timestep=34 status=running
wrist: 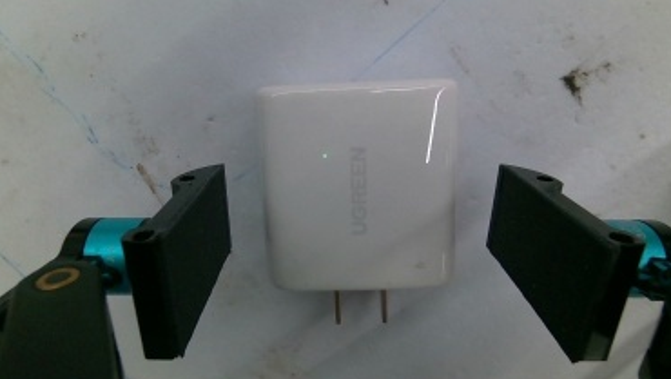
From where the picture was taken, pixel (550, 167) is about 115 mm away.
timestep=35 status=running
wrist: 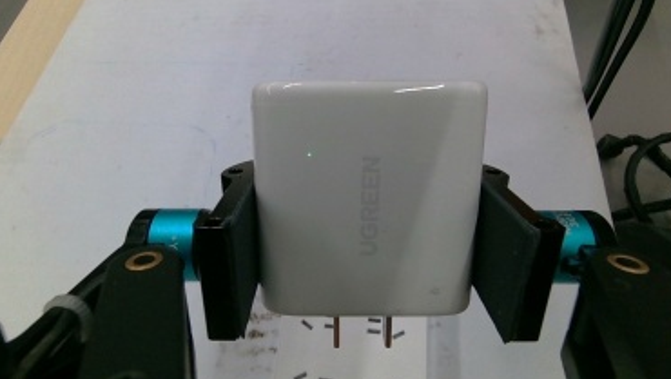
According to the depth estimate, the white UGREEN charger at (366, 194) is 88 mm from the camera.
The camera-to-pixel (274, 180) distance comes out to 88 mm.
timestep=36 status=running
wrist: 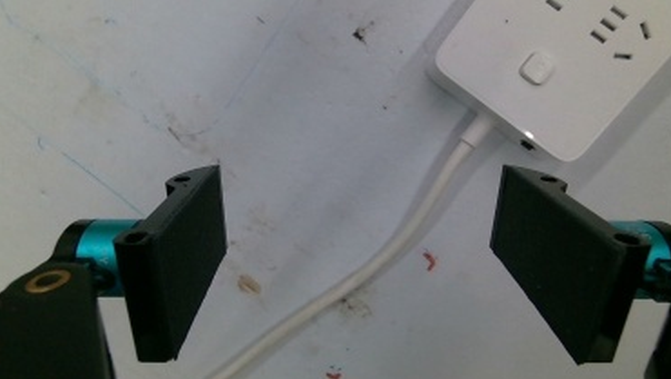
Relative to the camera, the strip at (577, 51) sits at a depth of 184 mm.
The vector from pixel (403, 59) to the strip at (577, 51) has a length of 84 mm.
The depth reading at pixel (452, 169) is 212 mm.
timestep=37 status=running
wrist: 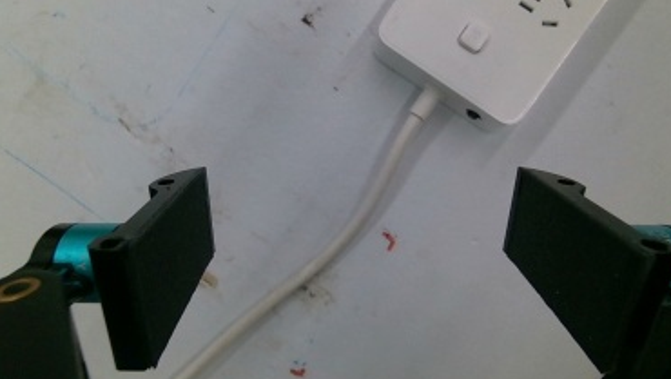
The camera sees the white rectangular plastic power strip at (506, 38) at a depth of 196 mm.
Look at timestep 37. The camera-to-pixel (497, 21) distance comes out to 195 mm.
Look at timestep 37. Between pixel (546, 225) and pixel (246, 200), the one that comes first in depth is pixel (546, 225).
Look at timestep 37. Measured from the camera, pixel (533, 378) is 231 mm away.
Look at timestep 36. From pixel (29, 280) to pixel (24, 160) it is 249 mm.
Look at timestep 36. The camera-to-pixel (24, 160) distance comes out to 254 mm.
